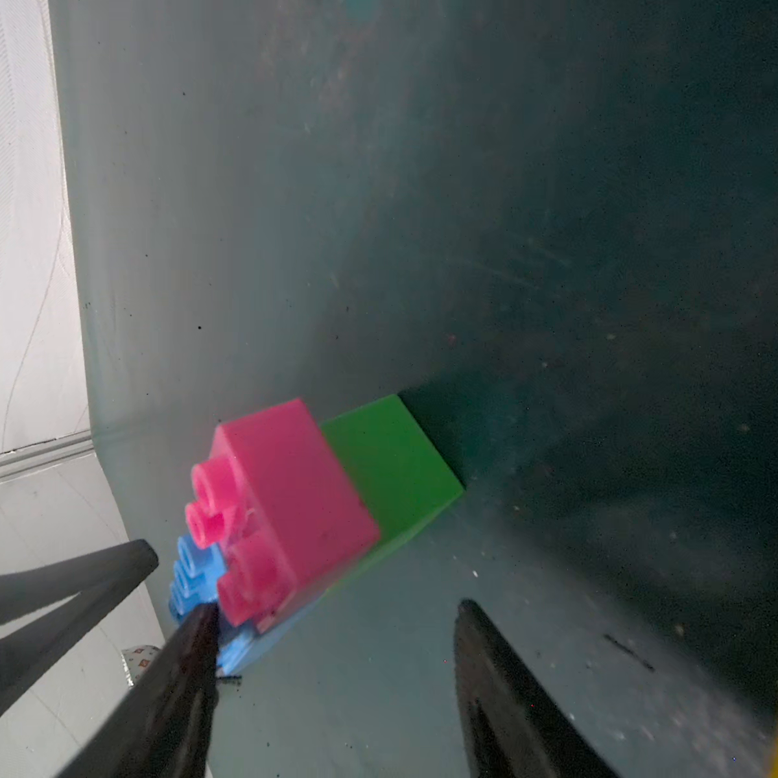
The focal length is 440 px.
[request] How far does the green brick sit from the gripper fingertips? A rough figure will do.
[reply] My estimate: 39 millimeters.
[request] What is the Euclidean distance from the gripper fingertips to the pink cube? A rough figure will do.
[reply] That's about 27 millimeters.
